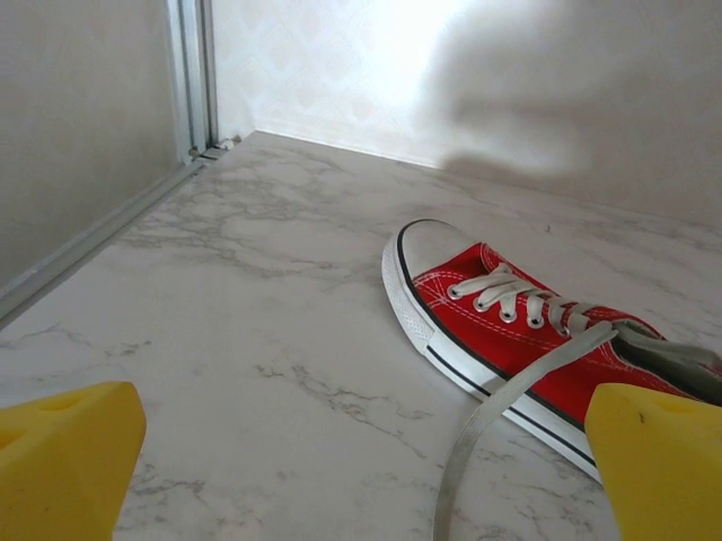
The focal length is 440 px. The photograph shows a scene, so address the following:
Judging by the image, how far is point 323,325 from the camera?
10.91 inches

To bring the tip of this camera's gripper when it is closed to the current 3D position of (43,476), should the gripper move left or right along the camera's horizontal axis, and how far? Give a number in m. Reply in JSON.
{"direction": "left", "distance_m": 0.050}

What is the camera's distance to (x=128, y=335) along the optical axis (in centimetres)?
25.0

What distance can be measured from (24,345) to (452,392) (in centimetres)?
23.5

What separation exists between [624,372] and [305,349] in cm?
16.5

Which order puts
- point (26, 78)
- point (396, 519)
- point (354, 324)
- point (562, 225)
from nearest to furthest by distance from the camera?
1. point (396, 519)
2. point (354, 324)
3. point (26, 78)
4. point (562, 225)

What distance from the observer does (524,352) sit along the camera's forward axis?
0.235m

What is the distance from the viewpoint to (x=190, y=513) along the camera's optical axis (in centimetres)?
18.0

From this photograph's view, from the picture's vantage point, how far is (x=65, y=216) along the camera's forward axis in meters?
0.363

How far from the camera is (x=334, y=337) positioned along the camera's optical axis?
0.887 ft

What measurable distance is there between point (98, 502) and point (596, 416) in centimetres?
10.0

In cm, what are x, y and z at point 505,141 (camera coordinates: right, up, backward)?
(15.5, 13.5, -46.5)

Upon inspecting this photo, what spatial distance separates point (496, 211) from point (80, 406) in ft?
1.334

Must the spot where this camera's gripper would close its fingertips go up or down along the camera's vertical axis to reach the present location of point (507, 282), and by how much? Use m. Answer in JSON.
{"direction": "up", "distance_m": 0.022}

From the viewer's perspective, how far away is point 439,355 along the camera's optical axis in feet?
0.824

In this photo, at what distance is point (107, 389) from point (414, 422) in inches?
6.82

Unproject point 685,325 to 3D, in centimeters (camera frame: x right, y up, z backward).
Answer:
(24.3, -4.2, -32.5)

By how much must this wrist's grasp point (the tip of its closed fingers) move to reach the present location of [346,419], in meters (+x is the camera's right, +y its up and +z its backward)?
(-0.007, -0.048, -0.130)

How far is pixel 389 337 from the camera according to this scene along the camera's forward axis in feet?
0.907

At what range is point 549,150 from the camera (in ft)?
1.513

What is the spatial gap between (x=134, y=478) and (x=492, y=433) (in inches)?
6.75

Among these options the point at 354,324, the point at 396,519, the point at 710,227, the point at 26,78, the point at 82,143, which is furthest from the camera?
the point at 710,227

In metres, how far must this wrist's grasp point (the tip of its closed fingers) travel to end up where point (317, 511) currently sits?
0.120

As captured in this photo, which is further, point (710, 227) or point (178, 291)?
point (710, 227)

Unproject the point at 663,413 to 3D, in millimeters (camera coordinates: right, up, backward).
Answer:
(53, -25, -76)

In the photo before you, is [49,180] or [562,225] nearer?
[49,180]

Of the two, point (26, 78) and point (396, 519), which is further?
point (26, 78)
